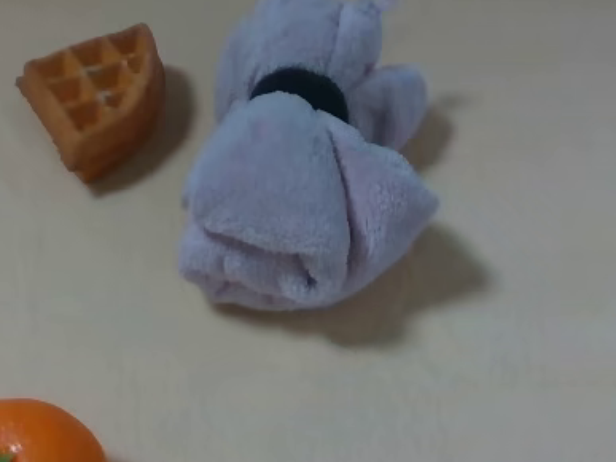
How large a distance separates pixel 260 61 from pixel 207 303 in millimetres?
125

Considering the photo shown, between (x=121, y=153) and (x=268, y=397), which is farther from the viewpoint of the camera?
(x=121, y=153)

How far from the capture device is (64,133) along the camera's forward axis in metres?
0.49

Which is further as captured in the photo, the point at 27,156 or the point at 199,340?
the point at 27,156

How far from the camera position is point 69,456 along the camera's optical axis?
0.35 m

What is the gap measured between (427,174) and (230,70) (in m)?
0.12

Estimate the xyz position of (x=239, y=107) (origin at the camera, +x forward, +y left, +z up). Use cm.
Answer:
(45.3, 3.2, 5.7)

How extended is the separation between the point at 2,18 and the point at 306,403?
0.34 metres

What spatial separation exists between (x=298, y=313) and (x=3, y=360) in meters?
0.14

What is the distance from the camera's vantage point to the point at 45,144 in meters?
0.54

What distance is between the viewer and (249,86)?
0.50 meters

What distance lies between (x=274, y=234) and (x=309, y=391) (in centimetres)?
8.0

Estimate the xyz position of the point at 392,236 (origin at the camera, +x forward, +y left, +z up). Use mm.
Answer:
(435, -38, -3)

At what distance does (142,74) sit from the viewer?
517mm

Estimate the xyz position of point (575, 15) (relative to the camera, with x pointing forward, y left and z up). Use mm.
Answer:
(651, -173, 140)

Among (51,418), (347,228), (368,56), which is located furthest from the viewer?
(368,56)

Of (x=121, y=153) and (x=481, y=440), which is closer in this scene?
(x=481, y=440)

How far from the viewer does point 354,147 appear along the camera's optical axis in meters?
0.44

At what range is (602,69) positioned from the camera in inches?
24.17

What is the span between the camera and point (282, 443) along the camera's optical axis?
422 millimetres

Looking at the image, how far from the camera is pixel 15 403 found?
0.37 metres

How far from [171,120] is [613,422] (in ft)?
0.95

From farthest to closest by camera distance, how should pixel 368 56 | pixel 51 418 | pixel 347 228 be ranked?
pixel 368 56 > pixel 347 228 > pixel 51 418
